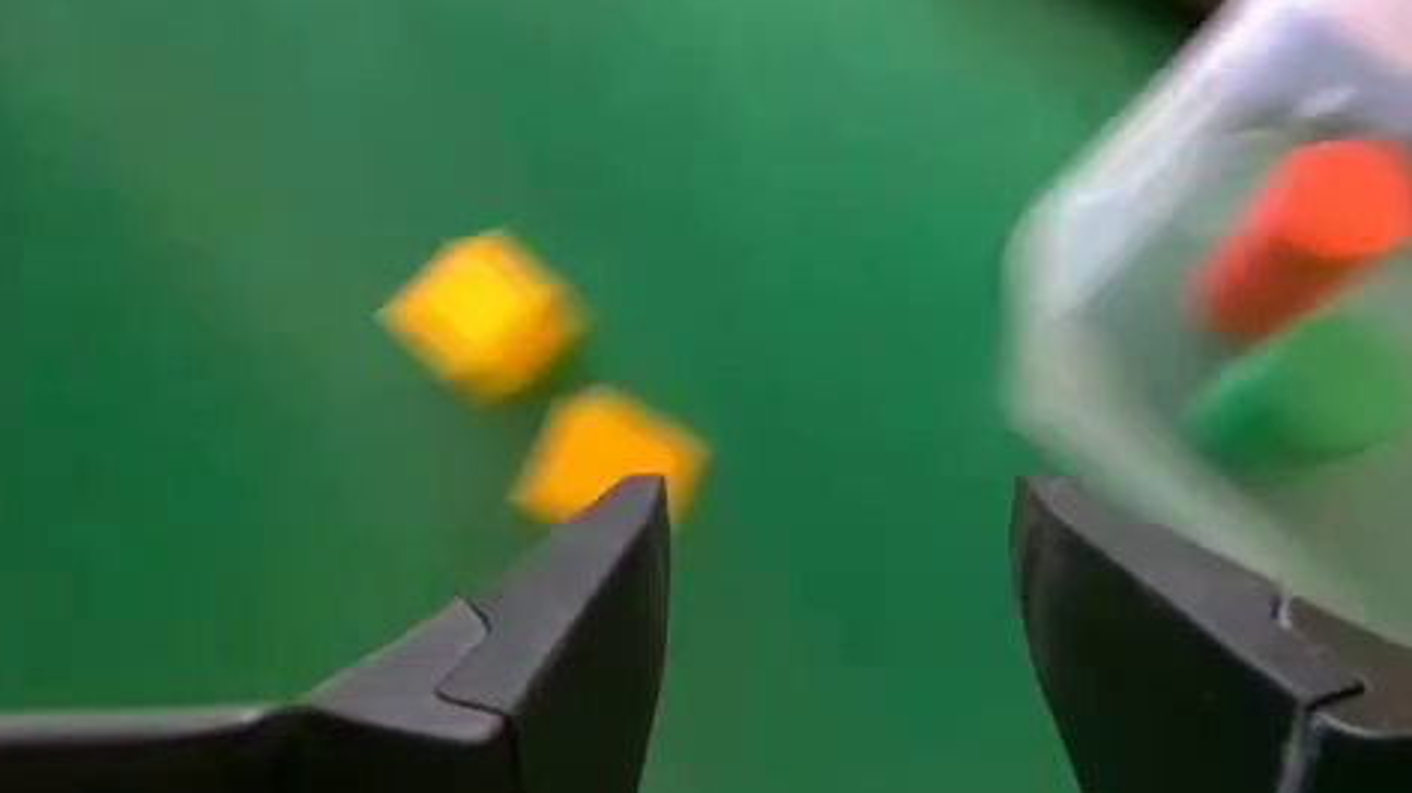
What's the camera depth reading for the red block at [1305, 225]? Report lengths in cm.
21.6 cm

The green block at [1305, 393]: how wide? Report lengths in cm.
3.7 cm

Can u tell how long the green block at [1305, 393] is
Report lengths in cm.
6.2 cm

please estimate depth for the green block at [1305, 393]
Report lengths in cm.
25.1 cm

